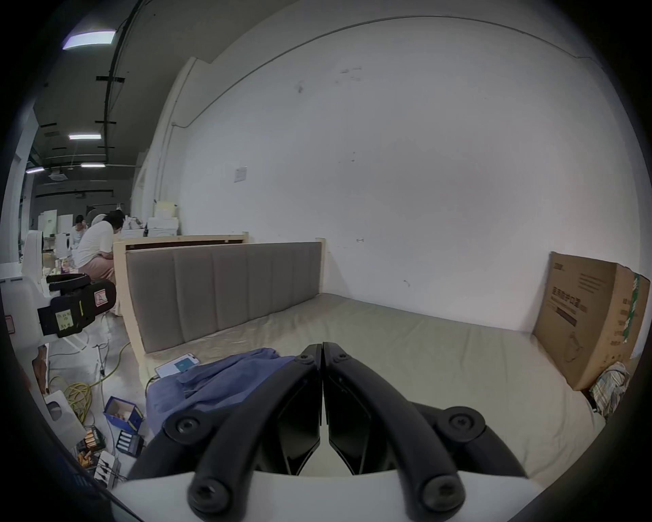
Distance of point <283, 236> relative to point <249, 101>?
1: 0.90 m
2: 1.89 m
2: 1.89 m
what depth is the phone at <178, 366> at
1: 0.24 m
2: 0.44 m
2: 0.44 m
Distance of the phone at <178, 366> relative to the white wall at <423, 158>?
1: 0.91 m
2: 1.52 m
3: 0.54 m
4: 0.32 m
2: 1.52 m
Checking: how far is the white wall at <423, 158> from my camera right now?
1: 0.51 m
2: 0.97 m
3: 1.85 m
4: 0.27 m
2: 0.97 m
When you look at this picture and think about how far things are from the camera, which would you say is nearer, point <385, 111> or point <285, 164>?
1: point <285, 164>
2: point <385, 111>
2: point <385, 111>
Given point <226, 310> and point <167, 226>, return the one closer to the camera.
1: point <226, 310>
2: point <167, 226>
1: point <226, 310>
